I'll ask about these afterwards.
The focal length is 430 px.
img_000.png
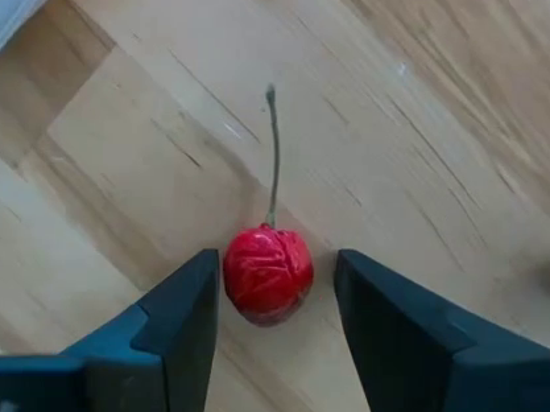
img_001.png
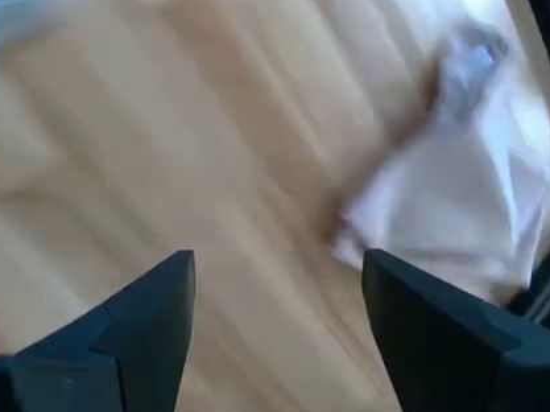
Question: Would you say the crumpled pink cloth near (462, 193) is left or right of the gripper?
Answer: Right.

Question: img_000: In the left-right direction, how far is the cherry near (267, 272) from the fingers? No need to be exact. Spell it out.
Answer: Four millimetres left.

